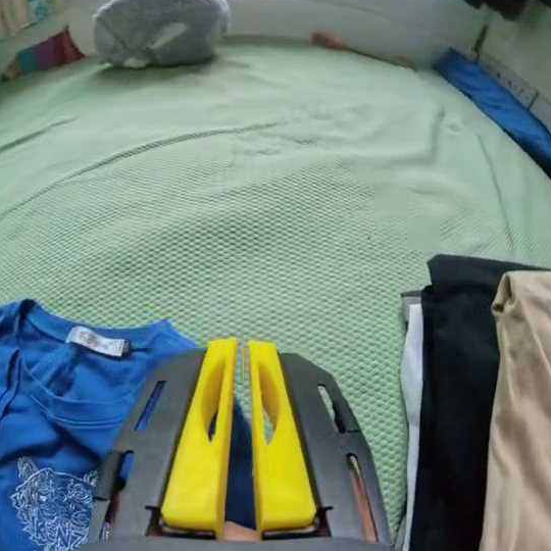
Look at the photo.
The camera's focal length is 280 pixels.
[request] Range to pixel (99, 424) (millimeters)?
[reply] 178 millimeters
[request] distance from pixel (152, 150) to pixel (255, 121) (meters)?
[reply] 0.179 meters
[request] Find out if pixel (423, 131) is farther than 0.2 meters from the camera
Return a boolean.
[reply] True
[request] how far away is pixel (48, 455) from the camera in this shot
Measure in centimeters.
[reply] 15.5 centimeters
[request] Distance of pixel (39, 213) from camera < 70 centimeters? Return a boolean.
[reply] True
